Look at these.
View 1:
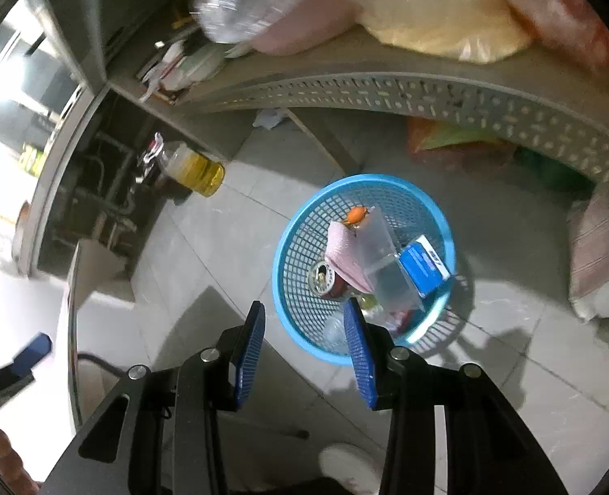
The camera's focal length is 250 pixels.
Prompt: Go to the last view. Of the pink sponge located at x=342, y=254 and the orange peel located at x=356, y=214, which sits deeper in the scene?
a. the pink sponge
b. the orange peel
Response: b

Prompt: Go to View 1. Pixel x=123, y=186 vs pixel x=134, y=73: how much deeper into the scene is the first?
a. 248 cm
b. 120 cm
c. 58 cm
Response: c

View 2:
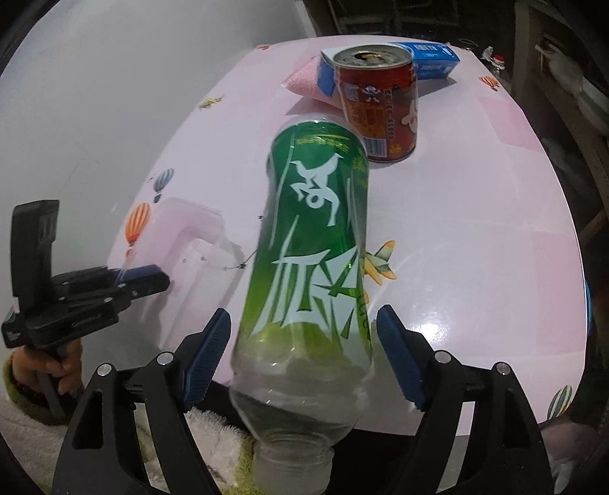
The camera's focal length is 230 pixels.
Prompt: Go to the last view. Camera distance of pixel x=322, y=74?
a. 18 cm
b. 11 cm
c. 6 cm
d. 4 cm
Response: a

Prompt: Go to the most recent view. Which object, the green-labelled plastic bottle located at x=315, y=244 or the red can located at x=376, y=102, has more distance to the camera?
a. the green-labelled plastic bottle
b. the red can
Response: b

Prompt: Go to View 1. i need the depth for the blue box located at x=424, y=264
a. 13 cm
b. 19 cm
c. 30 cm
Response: b

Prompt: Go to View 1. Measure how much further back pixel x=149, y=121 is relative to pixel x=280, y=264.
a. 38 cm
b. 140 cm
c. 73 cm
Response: c

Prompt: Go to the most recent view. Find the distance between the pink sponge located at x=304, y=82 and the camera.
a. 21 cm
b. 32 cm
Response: a

